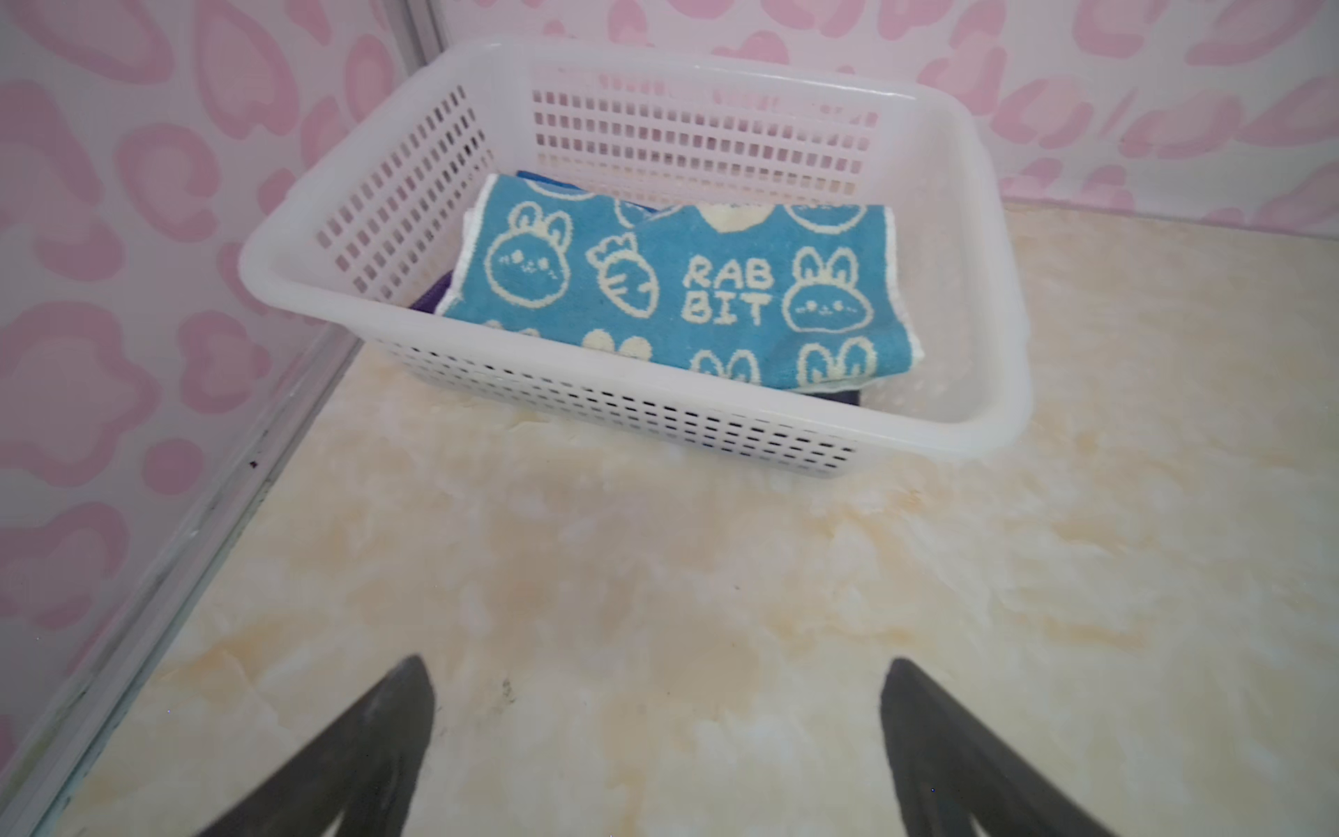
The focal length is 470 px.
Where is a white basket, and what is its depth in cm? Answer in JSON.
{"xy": [653, 126], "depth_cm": 37.8}
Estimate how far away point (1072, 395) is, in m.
0.308
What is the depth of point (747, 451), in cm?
27.3
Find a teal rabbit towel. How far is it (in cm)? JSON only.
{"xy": [755, 294], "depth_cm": 27.9}
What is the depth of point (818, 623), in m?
0.234
